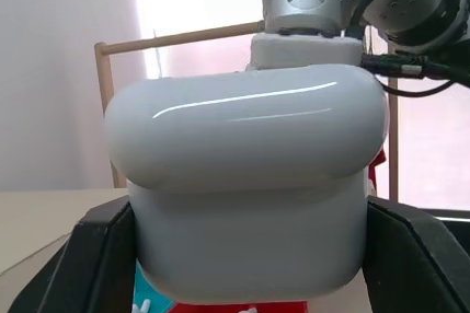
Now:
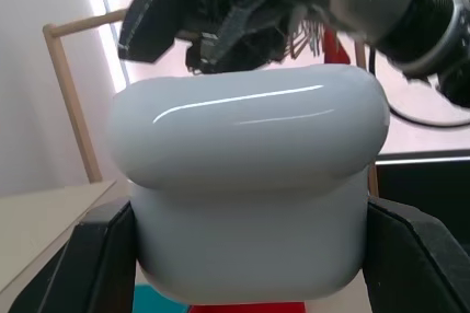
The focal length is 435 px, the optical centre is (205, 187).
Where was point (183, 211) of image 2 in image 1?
moved
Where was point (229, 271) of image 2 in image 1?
moved
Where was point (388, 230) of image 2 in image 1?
on the gripper
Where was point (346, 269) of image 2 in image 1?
on the gripper
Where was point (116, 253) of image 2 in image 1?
on the gripper
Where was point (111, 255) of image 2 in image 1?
on the gripper
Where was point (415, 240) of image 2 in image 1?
on the gripper
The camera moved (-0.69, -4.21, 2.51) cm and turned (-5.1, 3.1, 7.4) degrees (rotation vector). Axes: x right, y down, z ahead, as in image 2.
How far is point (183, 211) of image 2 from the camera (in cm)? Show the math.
In image 1: it moved, so can't triangulate
Depth ~ 8.9 cm
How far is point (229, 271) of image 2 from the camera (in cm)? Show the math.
In image 1: it moved, so can't triangulate
Depth ~ 9.1 cm
